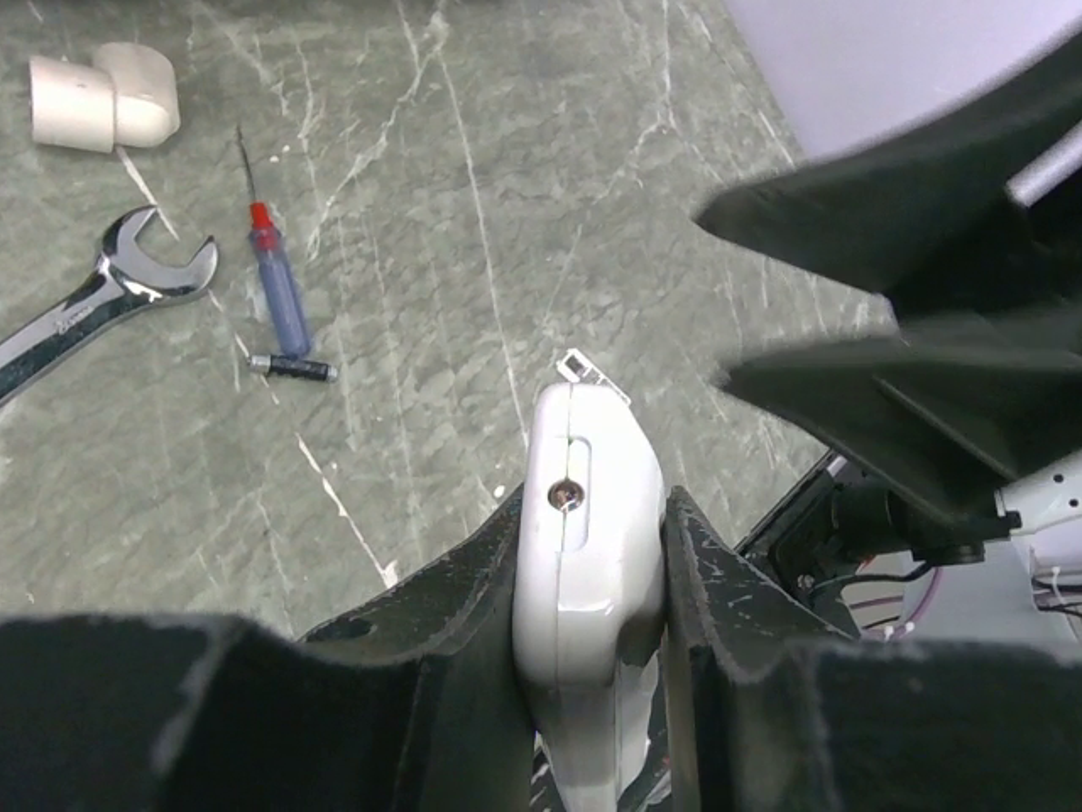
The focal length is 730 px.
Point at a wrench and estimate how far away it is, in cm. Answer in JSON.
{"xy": [132, 286], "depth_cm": 33.8}
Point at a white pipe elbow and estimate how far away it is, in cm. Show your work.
Position in the image: (102, 105)
Endpoints: (102, 46), (106, 151)
Apparent span = √((106 − 102)² + (151 − 46)²) = 105 px
Real span ≈ 5.1 cm
Depth = focal length × real span / apparent span = 730 × 5.1 / 105 = 35.5 cm
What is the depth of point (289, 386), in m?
0.380
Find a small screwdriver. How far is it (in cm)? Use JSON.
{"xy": [276, 271], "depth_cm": 37.9}
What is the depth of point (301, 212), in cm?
40.9
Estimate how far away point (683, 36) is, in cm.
69.0
